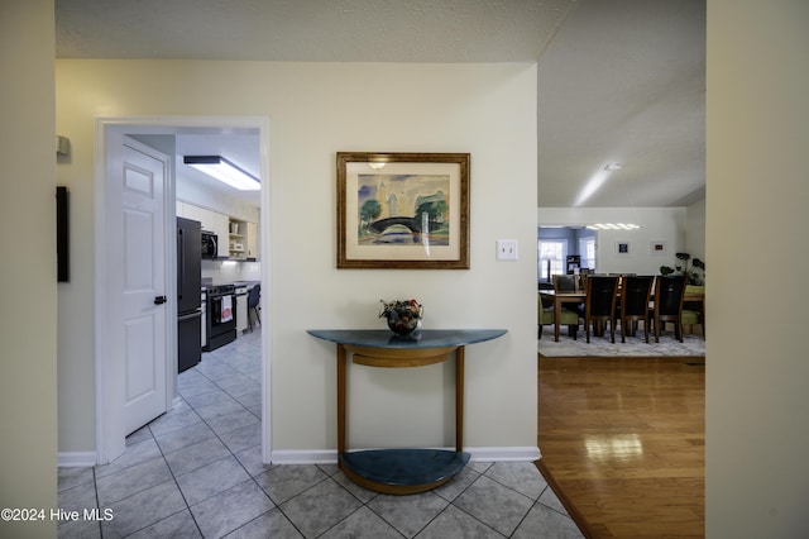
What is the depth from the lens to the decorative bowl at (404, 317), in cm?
171.6
